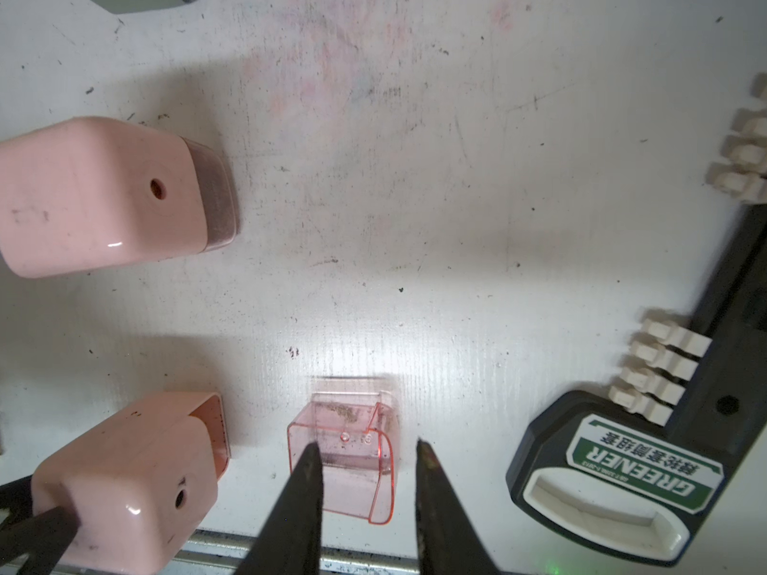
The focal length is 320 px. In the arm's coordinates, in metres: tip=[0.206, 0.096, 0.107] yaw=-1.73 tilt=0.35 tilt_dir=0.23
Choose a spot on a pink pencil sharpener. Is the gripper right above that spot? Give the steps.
Pink pencil sharpener: at (102, 192)
Going straight down, the gripper lands at: (388, 346)
Gap right in the image ≈ -0.107 m
Gap up in the image ≈ 0.077 m
Image right, in the arm's axes = (cos(yaw), sin(yaw)) = (cos(-1.73), sin(-1.73)) = (-0.159, -0.987)
Image up, in the arm's axes = (-sin(yaw), cos(yaw)) = (0.987, -0.159)
Move = gap right * image right + gap up * image up = -0.107 * (-0.159, -0.987) + 0.077 * (0.987, -0.159) = (0.093, 0.093) m
Goal = tip + move = (0.206, 0.096) + (0.093, 0.093) = (0.299, 0.189) m
Distance to move = sqrt(0.093^2 + 0.093^2) = 0.132 m
Lined up (within 0.02 m)? 0.132 >= 0.02, so no
